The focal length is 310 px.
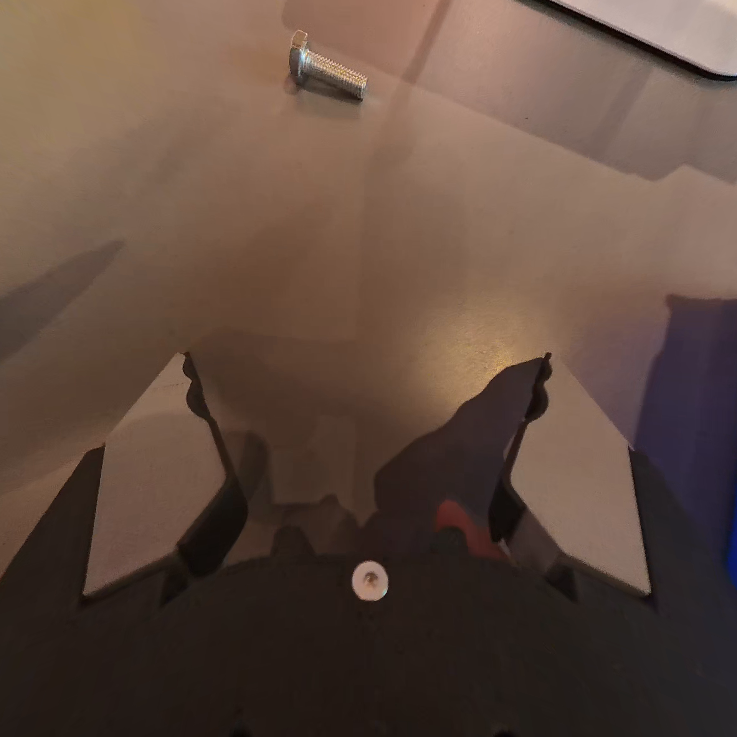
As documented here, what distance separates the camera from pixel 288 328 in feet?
0.467

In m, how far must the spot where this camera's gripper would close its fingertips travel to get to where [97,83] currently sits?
0.191

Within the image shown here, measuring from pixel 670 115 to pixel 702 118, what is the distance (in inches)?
0.66

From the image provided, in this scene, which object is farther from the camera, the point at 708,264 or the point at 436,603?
the point at 708,264

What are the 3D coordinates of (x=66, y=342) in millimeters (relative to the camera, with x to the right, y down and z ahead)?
(-136, -12, 139)

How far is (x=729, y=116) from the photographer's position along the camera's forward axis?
6.34 inches

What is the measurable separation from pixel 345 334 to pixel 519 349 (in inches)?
3.16

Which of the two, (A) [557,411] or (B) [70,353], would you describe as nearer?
(A) [557,411]

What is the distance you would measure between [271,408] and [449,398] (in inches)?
3.12

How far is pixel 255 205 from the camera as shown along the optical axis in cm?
15.1

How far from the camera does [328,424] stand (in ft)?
0.447

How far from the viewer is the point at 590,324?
0.473 ft

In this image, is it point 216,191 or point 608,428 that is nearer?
point 608,428

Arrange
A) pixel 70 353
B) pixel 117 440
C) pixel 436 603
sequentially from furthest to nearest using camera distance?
pixel 70 353 → pixel 117 440 → pixel 436 603

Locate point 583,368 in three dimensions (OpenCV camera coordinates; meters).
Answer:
(0.098, 0.000, 0.141)

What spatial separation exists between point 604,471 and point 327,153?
6.82 inches

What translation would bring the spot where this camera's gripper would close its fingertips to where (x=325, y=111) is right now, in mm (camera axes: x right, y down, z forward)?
(-22, -118, 6)

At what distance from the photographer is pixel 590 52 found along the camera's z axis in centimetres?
16.6

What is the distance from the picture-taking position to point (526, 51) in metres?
0.165

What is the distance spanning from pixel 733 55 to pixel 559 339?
183 millimetres

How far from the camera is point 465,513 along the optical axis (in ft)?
0.432

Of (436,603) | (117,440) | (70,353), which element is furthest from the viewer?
(70,353)

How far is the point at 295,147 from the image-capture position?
155 millimetres

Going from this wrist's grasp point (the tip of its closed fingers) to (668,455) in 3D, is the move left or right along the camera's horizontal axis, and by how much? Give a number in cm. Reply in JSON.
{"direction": "right", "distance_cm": 13.2}

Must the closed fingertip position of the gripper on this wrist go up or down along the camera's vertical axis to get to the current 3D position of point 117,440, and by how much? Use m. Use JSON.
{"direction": "down", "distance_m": 0.032}

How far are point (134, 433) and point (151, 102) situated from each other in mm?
177

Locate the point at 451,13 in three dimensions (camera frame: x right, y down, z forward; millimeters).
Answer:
(45, -193, 168)
